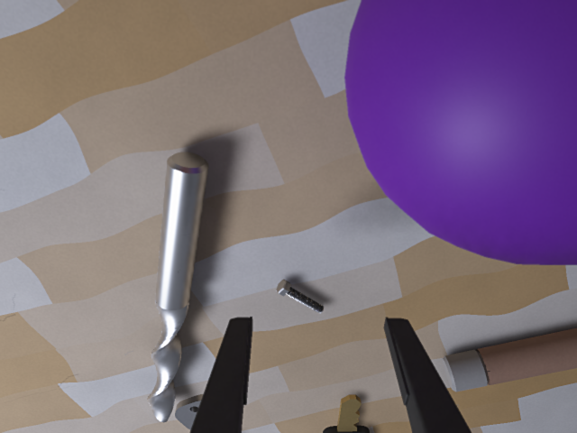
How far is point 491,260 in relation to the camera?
0.463 ft

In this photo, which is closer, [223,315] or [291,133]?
[291,133]

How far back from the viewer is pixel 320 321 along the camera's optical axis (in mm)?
155

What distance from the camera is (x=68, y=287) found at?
143 mm

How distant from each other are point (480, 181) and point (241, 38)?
69 millimetres

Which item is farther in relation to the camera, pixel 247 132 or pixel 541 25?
pixel 247 132

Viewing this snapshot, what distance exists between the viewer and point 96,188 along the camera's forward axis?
0.402 ft

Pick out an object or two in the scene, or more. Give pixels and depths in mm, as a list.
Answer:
- key (348, 417): 184 mm
- ball (472, 120): 52 mm
- bolt (297, 296): 143 mm

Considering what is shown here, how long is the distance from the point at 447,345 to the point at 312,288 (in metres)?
0.06

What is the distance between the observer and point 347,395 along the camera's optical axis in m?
0.18

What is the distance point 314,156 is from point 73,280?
0.292ft

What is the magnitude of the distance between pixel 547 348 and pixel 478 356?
24 mm

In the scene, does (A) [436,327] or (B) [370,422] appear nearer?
(A) [436,327]

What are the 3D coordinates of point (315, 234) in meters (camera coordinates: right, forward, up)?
(0.008, 0.134, -0.006)

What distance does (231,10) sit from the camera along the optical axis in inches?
3.85

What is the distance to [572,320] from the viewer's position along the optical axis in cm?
15.8

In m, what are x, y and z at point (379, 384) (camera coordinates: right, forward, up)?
(0.037, 0.177, -0.069)

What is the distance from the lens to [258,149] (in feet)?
0.38
